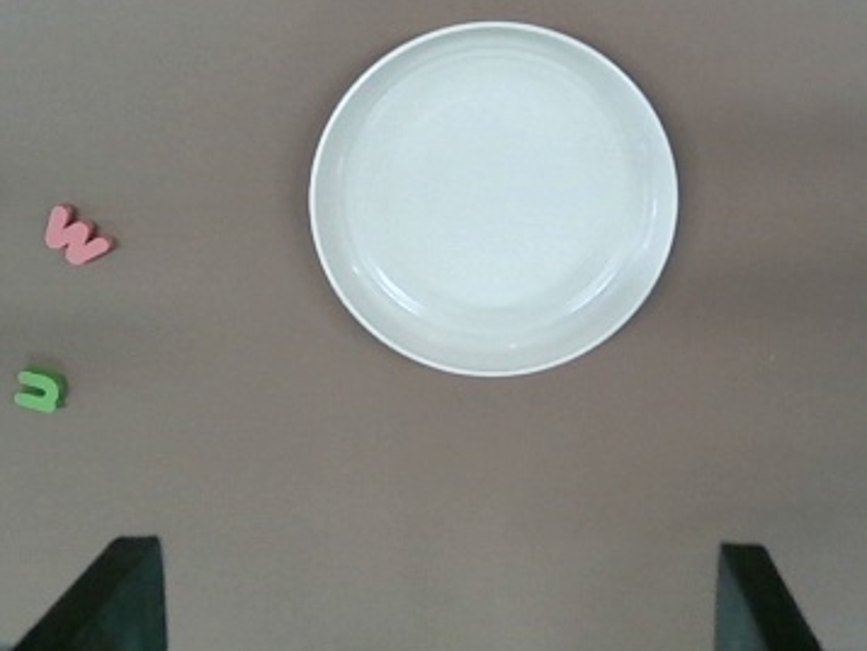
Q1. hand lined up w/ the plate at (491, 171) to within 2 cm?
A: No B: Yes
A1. A: No

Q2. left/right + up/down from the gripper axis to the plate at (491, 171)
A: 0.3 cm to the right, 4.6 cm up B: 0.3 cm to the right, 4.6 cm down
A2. A: 0.3 cm to the right, 4.6 cm up

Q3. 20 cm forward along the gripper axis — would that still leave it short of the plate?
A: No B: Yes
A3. B: Yes

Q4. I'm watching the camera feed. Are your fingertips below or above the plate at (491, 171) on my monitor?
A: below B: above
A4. A: below

